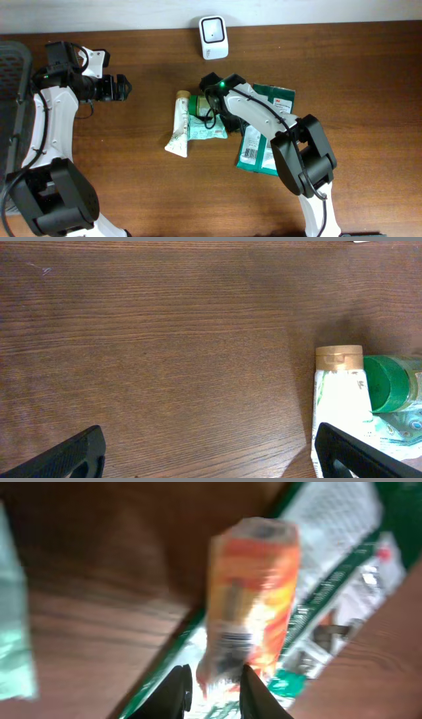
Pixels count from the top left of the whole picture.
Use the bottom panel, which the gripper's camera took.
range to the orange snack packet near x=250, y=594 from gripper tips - 4.3 cm
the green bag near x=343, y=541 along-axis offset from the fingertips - 6.2 cm
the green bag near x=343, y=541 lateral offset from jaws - Right 8.2 cm
